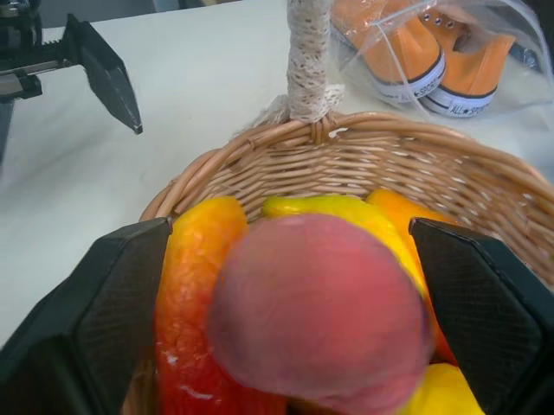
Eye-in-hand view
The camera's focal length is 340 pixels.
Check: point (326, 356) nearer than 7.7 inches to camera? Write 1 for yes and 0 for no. 1
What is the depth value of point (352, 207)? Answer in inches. 6.8 inches
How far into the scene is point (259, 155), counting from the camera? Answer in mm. 176 millimetres
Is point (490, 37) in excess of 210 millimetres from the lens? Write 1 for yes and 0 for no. 1
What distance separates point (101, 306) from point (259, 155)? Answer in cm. 12.6 centimetres
